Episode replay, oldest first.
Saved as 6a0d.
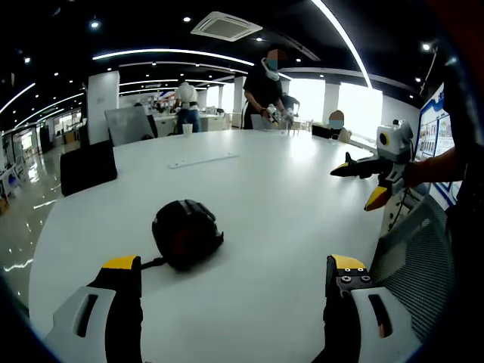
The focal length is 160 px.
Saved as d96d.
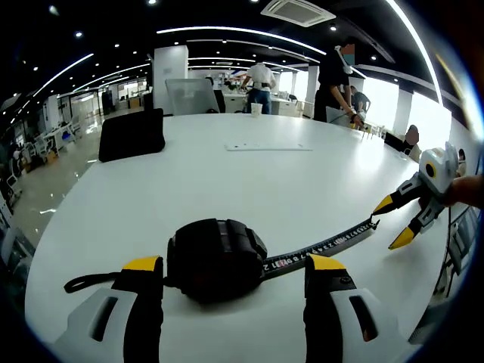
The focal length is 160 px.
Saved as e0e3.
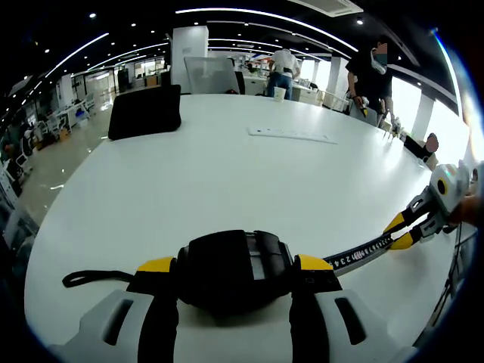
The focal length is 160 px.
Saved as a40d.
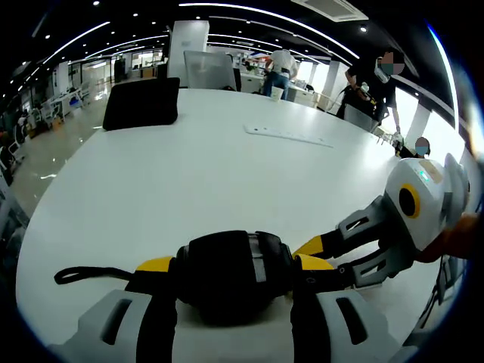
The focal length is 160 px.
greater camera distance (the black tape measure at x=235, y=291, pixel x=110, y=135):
pixel x=110, y=135
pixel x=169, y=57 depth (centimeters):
282
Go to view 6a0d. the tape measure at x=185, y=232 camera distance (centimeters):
18
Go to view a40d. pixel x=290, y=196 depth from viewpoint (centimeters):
25
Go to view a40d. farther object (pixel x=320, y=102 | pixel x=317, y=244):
pixel x=320, y=102
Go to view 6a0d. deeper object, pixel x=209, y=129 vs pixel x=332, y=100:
pixel x=332, y=100
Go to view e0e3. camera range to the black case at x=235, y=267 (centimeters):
7
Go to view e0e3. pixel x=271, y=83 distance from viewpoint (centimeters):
210
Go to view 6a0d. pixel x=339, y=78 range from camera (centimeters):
376
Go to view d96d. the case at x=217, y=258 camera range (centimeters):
10
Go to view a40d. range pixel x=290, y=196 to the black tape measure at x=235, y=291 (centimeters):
21
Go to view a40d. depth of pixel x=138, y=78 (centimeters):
372
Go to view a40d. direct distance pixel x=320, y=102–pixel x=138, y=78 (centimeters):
656
